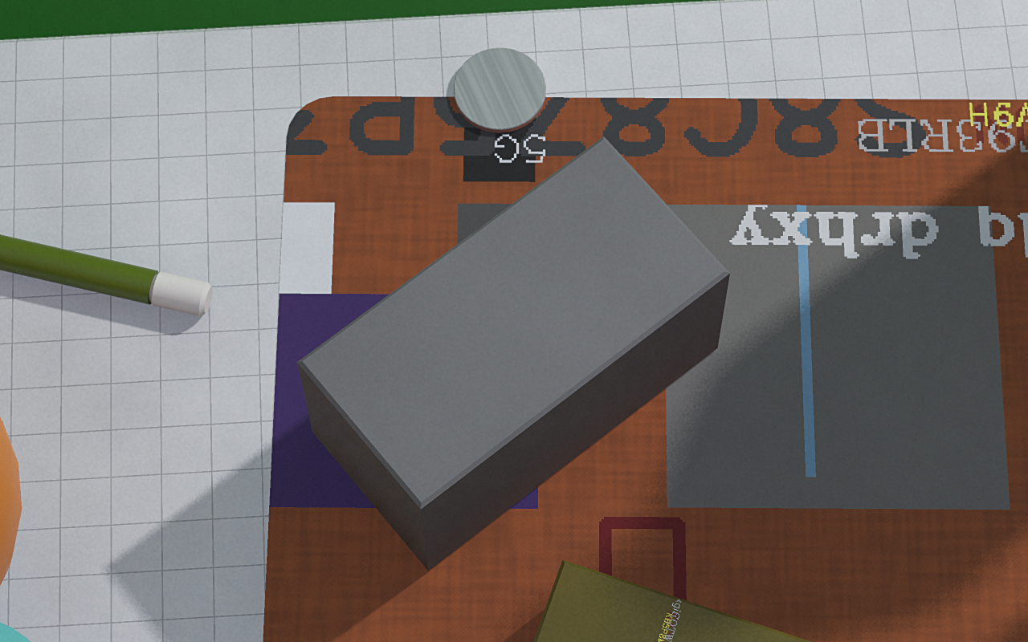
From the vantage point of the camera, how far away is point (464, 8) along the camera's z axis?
117.4 centimetres

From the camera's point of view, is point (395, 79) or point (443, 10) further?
point (443, 10)

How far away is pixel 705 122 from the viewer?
0.667 m

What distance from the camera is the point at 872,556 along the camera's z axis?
624 millimetres

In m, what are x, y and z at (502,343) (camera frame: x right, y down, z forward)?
(-0.003, 0.005, 0.595)

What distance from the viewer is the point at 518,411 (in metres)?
0.589

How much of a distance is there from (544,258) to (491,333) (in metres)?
0.022

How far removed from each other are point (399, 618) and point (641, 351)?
0.084 metres

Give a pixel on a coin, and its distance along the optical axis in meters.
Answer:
[499,90], 0.669 meters

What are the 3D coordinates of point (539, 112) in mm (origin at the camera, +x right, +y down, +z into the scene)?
(6, -52, 669)

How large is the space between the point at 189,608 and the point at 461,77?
150 mm

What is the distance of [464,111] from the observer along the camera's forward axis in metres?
0.667

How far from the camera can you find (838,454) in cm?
63.4

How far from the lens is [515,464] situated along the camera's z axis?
60.3cm

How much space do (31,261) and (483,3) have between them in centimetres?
54.9

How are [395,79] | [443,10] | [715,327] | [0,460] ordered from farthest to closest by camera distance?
[443,10] → [395,79] → [715,327] → [0,460]

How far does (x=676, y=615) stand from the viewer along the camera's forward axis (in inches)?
23.22
